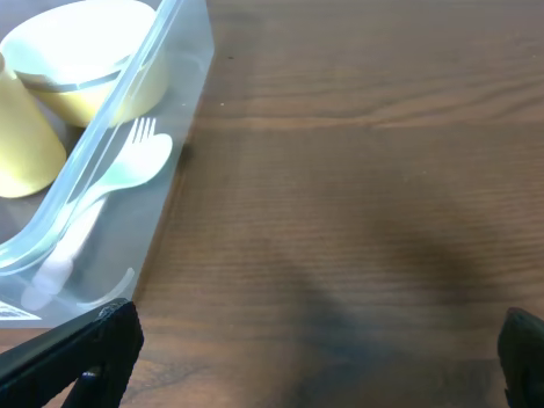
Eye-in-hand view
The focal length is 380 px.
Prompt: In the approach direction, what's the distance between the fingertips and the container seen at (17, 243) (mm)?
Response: 45mm

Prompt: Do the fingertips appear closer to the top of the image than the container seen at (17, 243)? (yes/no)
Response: No

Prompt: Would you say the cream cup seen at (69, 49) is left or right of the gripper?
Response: Left

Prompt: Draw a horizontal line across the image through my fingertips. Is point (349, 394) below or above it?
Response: Below

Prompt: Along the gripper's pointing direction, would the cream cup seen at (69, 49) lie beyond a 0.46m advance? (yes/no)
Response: No

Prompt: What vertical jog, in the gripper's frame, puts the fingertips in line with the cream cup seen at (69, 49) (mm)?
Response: Up: 55mm

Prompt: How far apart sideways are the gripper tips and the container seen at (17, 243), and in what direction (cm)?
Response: Left: 10.9cm

